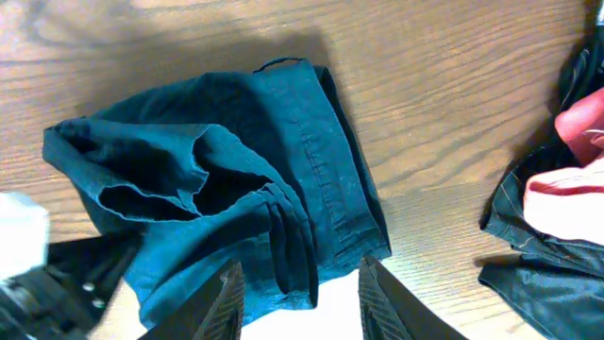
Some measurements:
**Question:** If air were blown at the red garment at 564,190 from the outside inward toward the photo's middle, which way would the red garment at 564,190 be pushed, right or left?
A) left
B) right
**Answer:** A) left

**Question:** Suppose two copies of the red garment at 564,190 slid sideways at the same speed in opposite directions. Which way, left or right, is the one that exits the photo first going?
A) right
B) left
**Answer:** A) right

